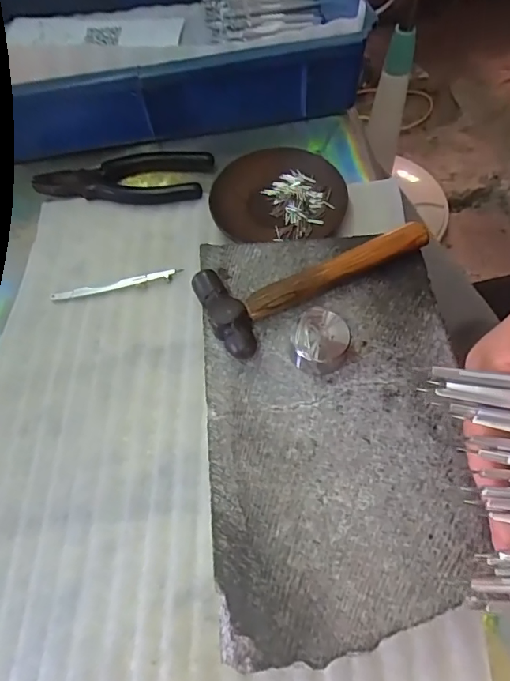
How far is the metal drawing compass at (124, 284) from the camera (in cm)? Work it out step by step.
Opposite edges: (50, 299), (178, 272)
Physical span across the view ~ 10.7 cm
Apparent span = sqrt((178 - 50)**2 + (299 - 272)**2) = 131 px
Focal length ~ 470 px
Distance from the camera = focal length * physical span / apparent span = 470 * 10.7 / 131 = 38.4 cm
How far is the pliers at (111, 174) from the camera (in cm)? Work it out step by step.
Opposite edges: (31, 185), (214, 170)
Physical span across the view ~ 16.9 cm
Apparent span = sqrt((214 - 31)**2 + (185 - 170)**2) = 184 px
Distance from the camera = focal length * physical span / apparent span = 470 * 16.9 / 184 = 43.2 cm
